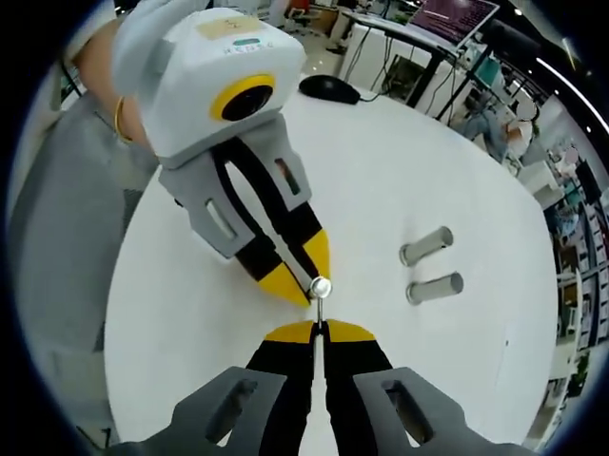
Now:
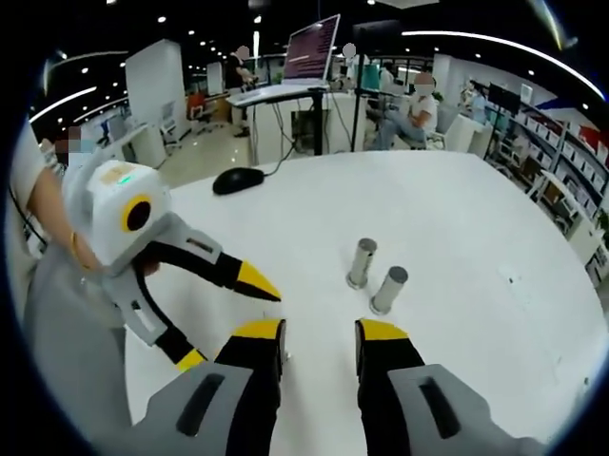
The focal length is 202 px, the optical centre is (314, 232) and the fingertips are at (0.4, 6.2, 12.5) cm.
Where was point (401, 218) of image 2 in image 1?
[467, 220]
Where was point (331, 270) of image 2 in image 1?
[390, 235]
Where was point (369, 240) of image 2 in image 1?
[449, 232]
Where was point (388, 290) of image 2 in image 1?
[437, 289]
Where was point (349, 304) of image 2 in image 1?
[392, 277]
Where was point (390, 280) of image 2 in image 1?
[447, 283]
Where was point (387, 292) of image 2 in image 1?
[435, 289]
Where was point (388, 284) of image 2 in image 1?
[442, 284]
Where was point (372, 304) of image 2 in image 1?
[410, 288]
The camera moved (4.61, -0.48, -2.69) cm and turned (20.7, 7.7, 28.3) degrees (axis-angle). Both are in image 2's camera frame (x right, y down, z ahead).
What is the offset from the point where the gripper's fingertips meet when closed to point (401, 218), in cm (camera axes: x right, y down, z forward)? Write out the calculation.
In image 1: (467, 220)
Lens distortion: too large to triangulate
Estimated depth ≈ 32.1 cm
Right of the camera ≈ 14.8 cm
Down from the camera ≈ -2.4 cm
From the fingertips = (right, down, depth) - fingertips = (14.8, -2.4, 32.1) - (0.4, 6.2, 12.5) = (14.4, -8.6, 19.6) cm
Would the fingertips close on that exact spot? no
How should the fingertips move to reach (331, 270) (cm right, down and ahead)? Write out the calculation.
In image 1: (390, 235)
Lens distortion: small
Corrected for the turn = (390, 235) rotated by (-20.7, -7.7, -28.3) degrees = (374, 276)
Shift in x = 374 - 331 = 43 px
Pixels from centre = 374 - 314 = 60 px
Depth = (focal length * move right - pixels from centre * move ahead) / shift = (202 * 4.61 - 60 * (-2.69)) / 43 = (931.22 - (-161.4)) / 43 = 1092.62 / 43 = 25.4 cm
Right of the camera = (x - centre x) * depth / focal length = (331 - 314) * 25.4 / 202 = 2.1 cm
Down from the camera = (y - centre y) * depth / focal length = (270 - 232) * 25.4 / 202 = 4.8 cm
From the fingertips = (right, down, depth) - fingertips = (2.1, 4.8, 25.4) - (0.4, 6.2, 12.5) = (1.7, -1.4, 12.9) cm
Would the fingertips close on that exact spot? no
